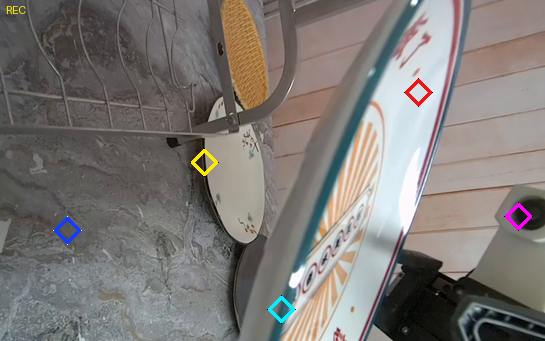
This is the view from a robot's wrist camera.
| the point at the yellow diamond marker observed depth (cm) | 39 |
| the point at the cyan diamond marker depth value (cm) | 7 |
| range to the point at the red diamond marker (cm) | 15 |
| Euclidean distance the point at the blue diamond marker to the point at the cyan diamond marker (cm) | 22 |
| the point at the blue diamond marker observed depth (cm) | 22 |
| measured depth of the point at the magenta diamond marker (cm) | 25 |
